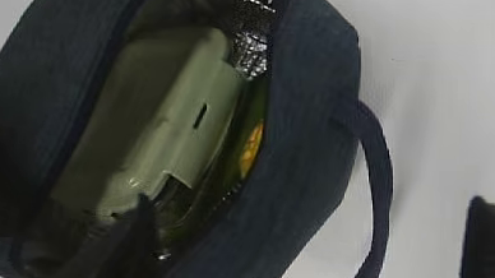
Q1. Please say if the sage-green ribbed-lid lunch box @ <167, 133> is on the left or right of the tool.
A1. Left.

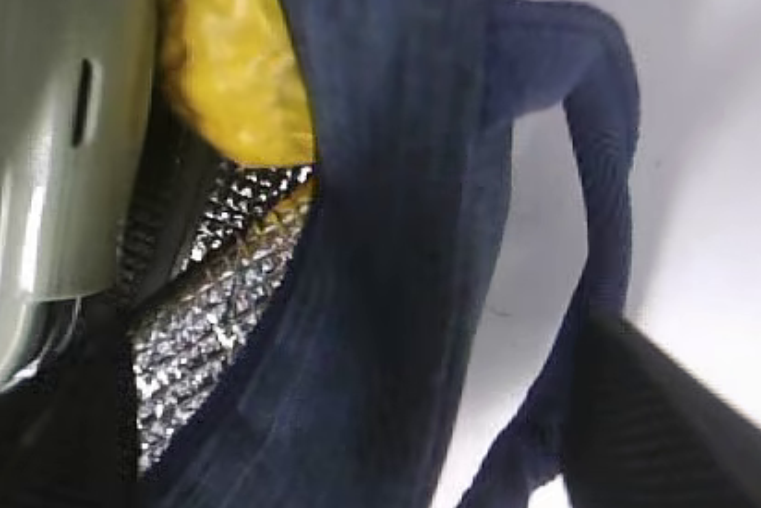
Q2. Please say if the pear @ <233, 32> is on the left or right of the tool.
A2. Left.

